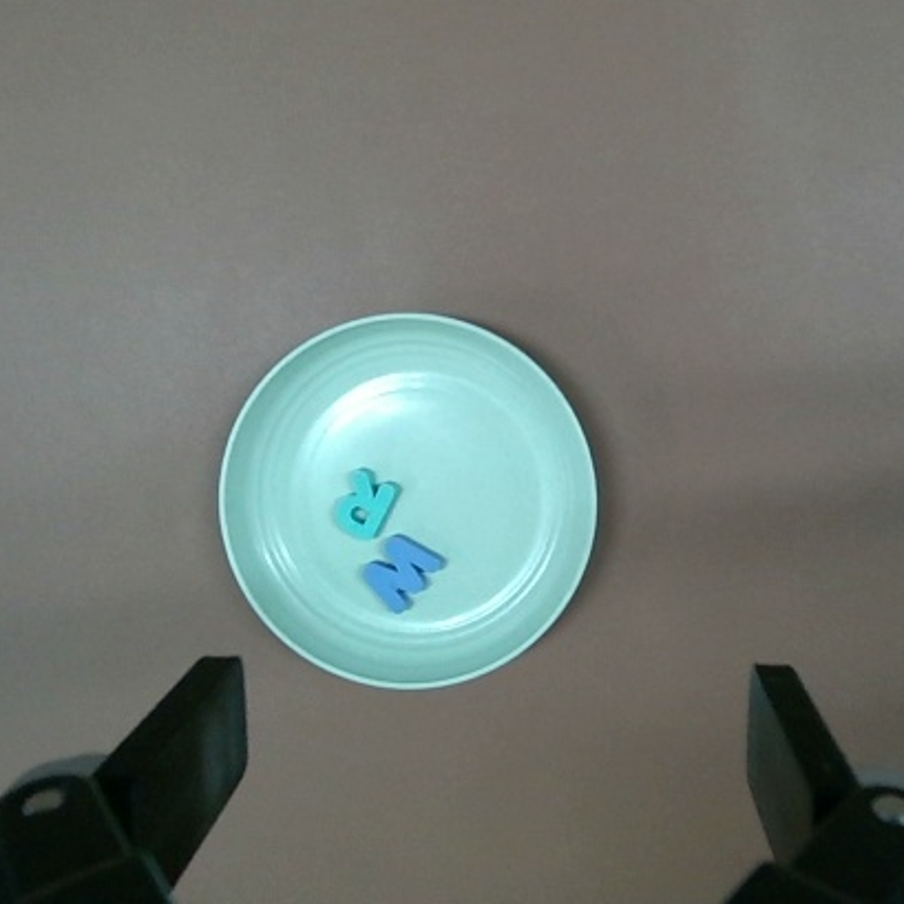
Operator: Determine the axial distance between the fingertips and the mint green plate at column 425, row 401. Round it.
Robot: 31 cm more.
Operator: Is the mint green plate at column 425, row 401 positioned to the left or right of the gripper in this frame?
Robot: My answer: left.
